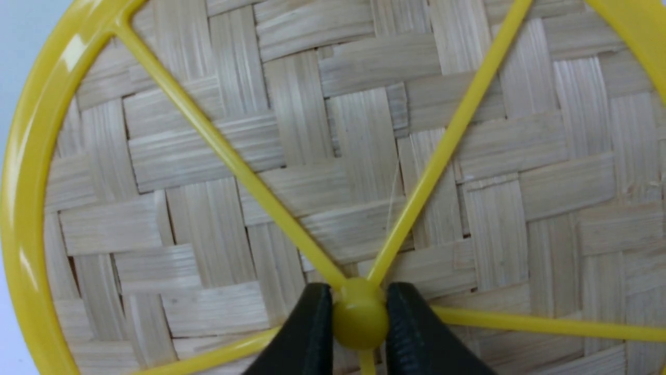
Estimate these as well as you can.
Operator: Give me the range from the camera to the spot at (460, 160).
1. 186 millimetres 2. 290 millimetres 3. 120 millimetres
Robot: 3
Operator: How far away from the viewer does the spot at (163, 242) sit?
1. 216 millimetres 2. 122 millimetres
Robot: 2
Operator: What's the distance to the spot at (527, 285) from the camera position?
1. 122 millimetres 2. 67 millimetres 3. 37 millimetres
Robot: 1
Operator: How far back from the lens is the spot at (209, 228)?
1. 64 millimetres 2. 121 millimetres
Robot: 2
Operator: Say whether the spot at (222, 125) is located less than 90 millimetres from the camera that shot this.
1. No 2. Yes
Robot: 1
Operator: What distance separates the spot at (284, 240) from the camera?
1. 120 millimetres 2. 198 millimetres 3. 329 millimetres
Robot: 1
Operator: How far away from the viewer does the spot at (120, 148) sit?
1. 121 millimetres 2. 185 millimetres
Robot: 1
